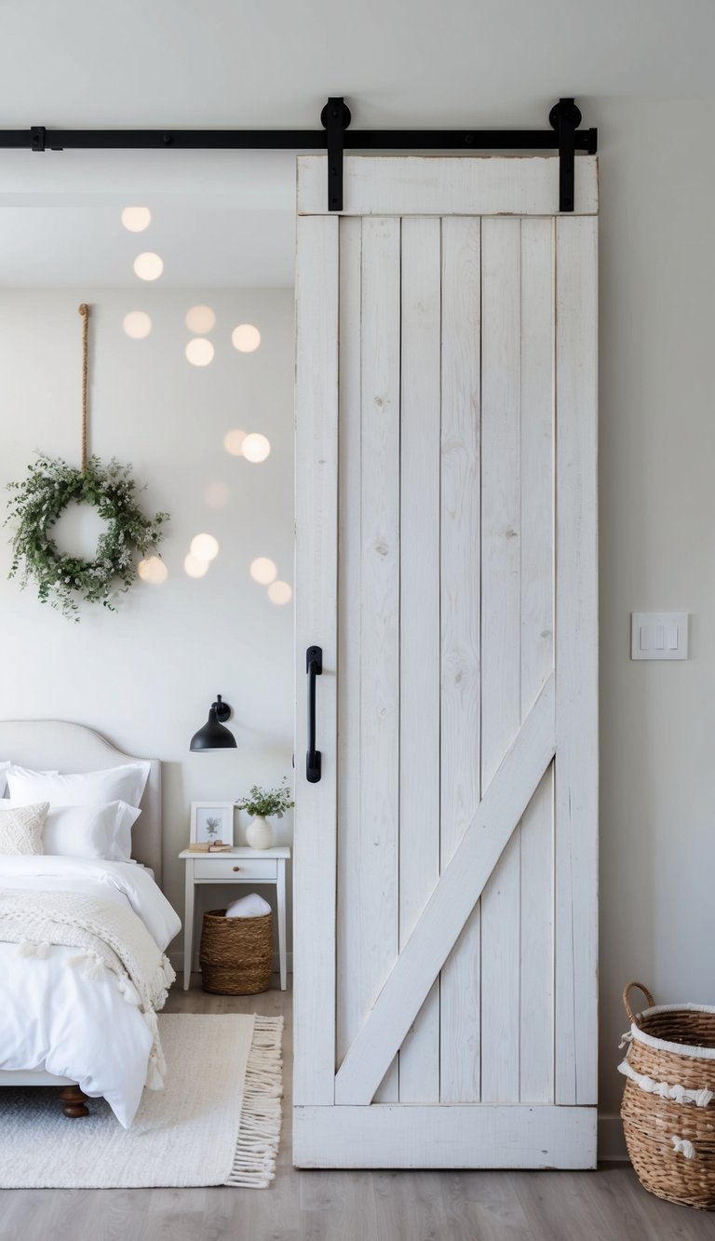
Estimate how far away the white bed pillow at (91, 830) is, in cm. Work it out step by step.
Edges: (44, 826), (131, 832)
Actual span ≈ 33.1 cm
Span in pixels = √((131 - 44)² + (832 - 826)²) = 87 px
Focal length ≈ 1050 px
Depth = focal length × actual span / span in pixels = 1050 × 33.1 / 87 = 399.5 cm
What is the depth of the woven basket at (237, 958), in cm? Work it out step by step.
Edges: (222, 910), (222, 996)
Actual span ≈ 33.9 cm
Span in pixels = 996 - 910 = 86 px
Depth = focal length × actual span / span in pixels = 1050 × 33.9 / 86 = 413.9 cm
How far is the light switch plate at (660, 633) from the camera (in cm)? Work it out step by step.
Edges: (630, 636), (689, 636)
Actual span ≈ 14.7 cm
Span in pixels = 689 - 630 = 59 px
Depth = focal length × actual span / span in pixels = 1050 × 14.7 / 59 = 261.6 cm
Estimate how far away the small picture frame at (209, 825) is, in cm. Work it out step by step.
Edges: (210, 802), (210, 848)
Actual span ≈ 19.8 cm
Span in pixels = 848 - 802 = 46 px
Depth = focal length × actual span / span in pixels = 1050 × 19.8 / 46 = 452.0 cm
